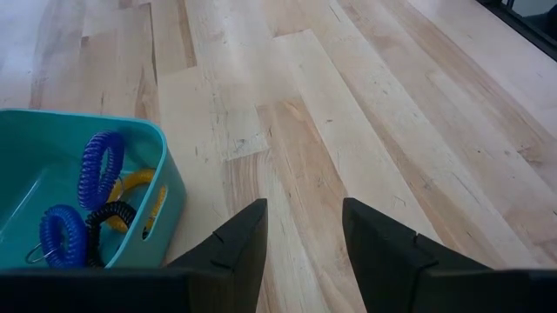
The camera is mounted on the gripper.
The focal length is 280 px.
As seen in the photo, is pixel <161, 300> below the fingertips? Yep
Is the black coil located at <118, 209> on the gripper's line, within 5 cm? Nope
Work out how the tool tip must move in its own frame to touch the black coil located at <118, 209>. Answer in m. left 0.117, down 0.038, forward 0.064
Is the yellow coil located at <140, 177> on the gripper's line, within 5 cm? Nope
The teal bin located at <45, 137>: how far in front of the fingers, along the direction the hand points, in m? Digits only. 0.106
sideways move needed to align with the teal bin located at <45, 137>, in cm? left 18.8
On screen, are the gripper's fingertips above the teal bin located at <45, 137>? Nope
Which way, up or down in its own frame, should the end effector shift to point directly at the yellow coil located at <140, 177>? down
